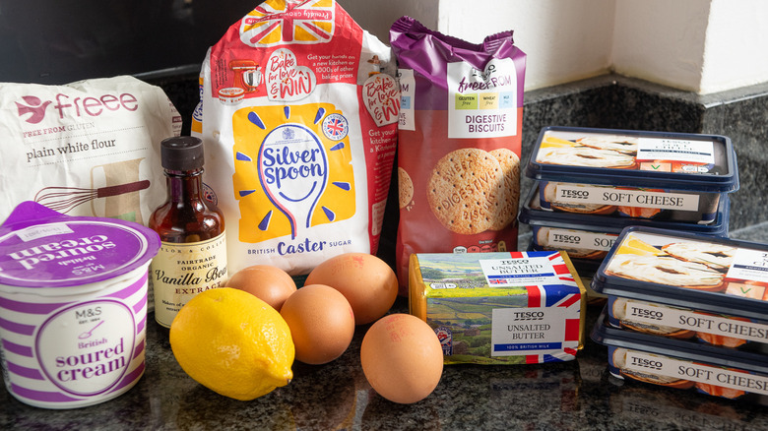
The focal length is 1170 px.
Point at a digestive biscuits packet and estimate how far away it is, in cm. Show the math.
Pixel: (457, 143)
Opposite edges: (457, 38), (457, 251)
Apparent span = 251 - 38 = 213 px
Real span: about 14.5 cm
Depth = focal length * real span / apparent span = 1170 * 14.5 / 213 = 79.6 cm
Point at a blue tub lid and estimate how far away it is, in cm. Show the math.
Pixel: (616, 221)
Opposite edges: (518, 215), (727, 223)
Apparent span = sqrt((727 - 518)^2 + (223 - 215)^2) = 209 px
Real span: about 14.0 cm
Depth = focal length * real span / apparent span = 1170 * 14.0 / 209 = 78.4 cm
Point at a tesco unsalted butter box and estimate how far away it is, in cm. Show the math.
Pixel: (499, 304)
Opposite edges: (409, 290), (582, 318)
Apparent span = sqrt((582 - 409)^2 + (318 - 290)^2) = 175 px
Real span: about 11.0 cm
Depth = focal length * real span / apparent span = 1170 * 11.0 / 175 = 73.5 cm
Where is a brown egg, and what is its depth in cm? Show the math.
Pixel: (359, 283)
Opposite edges: (320, 264), (394, 301)
Apparent span = sqrt((394 - 320)^2 + (301 - 264)^2) = 83 px
Real span: about 5.5 cm
Depth = focal length * real span / apparent span = 1170 * 5.5 / 83 = 77.5 cm
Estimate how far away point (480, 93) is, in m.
0.785
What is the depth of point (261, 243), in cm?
80.7
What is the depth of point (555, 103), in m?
0.915
